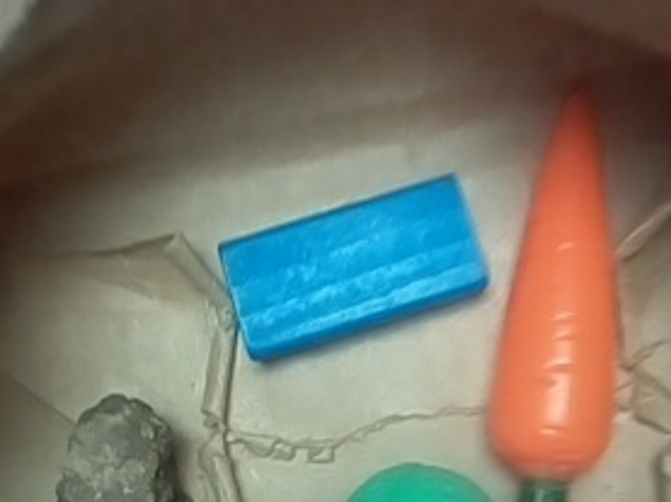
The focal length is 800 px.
Give me the longest visible dimension of the blue block. In centimetres, please.
6.0 cm.
gripper aperture needed for the blue block in centimetres?
3.0 cm.
What's the camera's distance to the toy carrot in centimetres?
17.8 cm.
